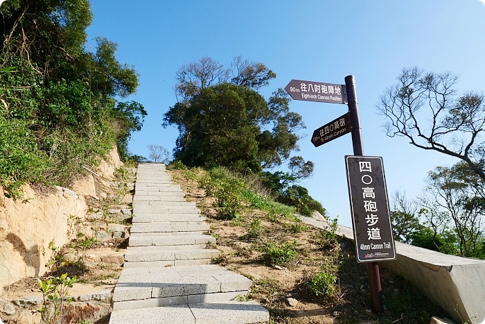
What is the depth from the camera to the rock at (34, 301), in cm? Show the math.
Edges: (24, 299), (42, 300)
Actual size across the view ≈ 18.6 cm
Size in the image = √((42 - 24)² + (300 - 299)²) = 18 px
Focal length ≈ 280 px
Depth = focal length × actual size / size in the image = 280 × 18.6 / 18 = 289.3 cm
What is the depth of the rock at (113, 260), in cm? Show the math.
Edges: (100, 258), (123, 260)
Actual size across the view ≈ 34.6 cm
Size in the image = √((123 - 100)² + (260 - 258)²) = 23 px
Depth = focal length × actual size / size in the image = 280 × 34.6 / 23 = 421.2 cm
